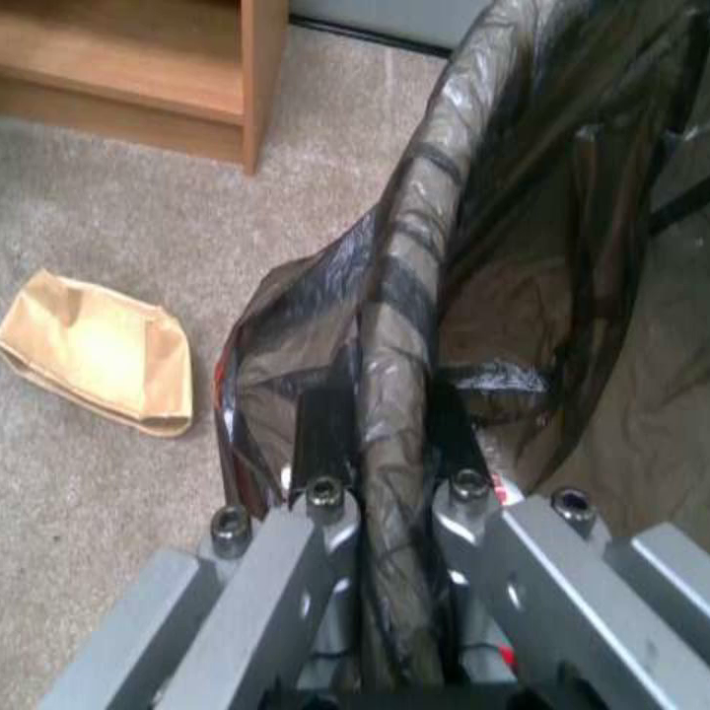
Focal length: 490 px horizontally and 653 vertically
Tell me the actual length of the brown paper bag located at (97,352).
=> It comes to about 7.3 inches.
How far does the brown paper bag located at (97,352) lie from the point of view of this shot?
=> I'd say 19.1 inches.
